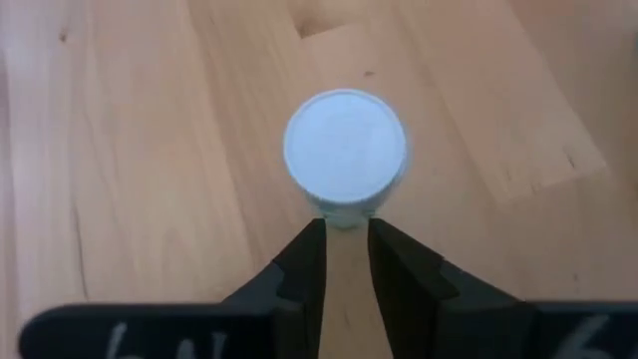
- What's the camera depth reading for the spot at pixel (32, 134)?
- 148 millimetres
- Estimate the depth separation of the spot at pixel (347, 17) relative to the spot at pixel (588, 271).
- 38 millimetres
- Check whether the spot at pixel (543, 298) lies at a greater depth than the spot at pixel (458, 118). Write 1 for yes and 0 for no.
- 0
